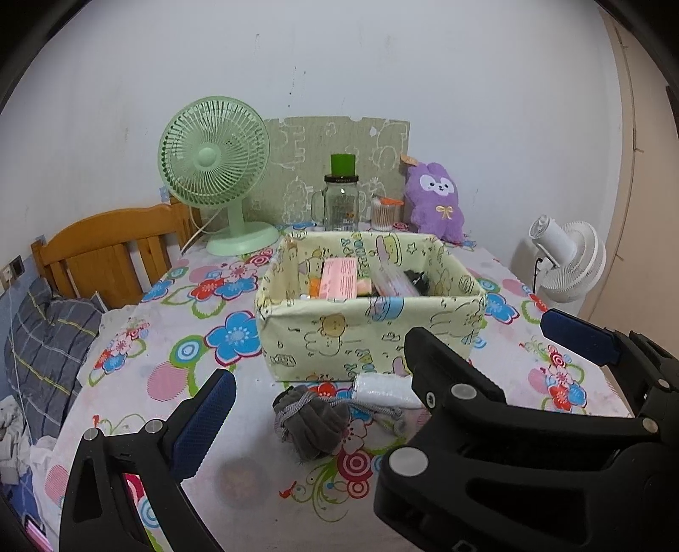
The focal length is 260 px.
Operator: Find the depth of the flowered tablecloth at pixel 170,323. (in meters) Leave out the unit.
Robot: 0.316
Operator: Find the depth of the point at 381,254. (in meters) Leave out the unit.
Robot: 0.328
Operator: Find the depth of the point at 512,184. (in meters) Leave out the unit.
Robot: 0.640
